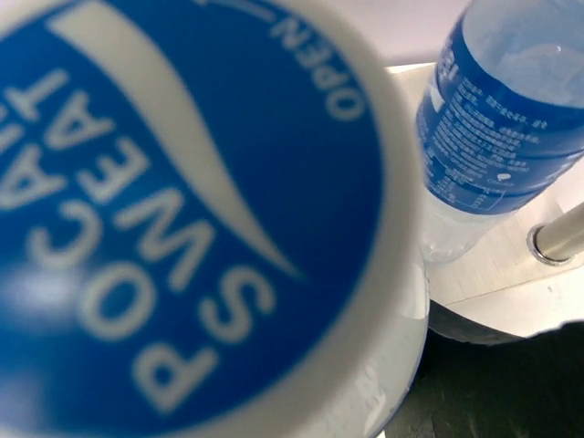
Q: How far does the spot at pixel [563, 263] lie from the point of view of this shot? Round it. Reply in plain English.
A: The depth of the spot at pixel [563, 263] is 30cm.
Q: Would you say the spot at pixel [561, 62] or the spot at pixel [533, 224] is farther from the camera? Reply in plain English.
A: Between the spot at pixel [533, 224] and the spot at pixel [561, 62], the one that lies farther from the camera is the spot at pixel [533, 224].
Q: how far apart the spot at pixel [540, 228] and the spot at pixel [535, 310]
Round it. Reply in plain English.
A: A string stretched from the spot at pixel [540, 228] to the spot at pixel [535, 310] would measure 7cm.
Q: Is the spot at pixel [458, 37] nearer the camera than the spot at pixel [535, 310], or is it the reverse? Reply in plain English.
A: Of the spot at pixel [458, 37] and the spot at pixel [535, 310], the camera is closer to the spot at pixel [458, 37].
Q: Estimate, in the real 3D scene, the distance from the spot at pixel [524, 264] to the spot at pixel [561, 62]. Round it. Reply in plain English.
A: The distance of the spot at pixel [524, 264] from the spot at pixel [561, 62] is about 24cm.
Q: How much distance separates the camera from the spot at pixel [524, 264]? Round it. Reply in plain English.
A: From the lens, the spot at pixel [524, 264] is about 30cm away.
Q: The spot at pixel [540, 228] is how far from the camera? Round it. Reply in plain English.
A: The spot at pixel [540, 228] lies at roughly 31cm from the camera.
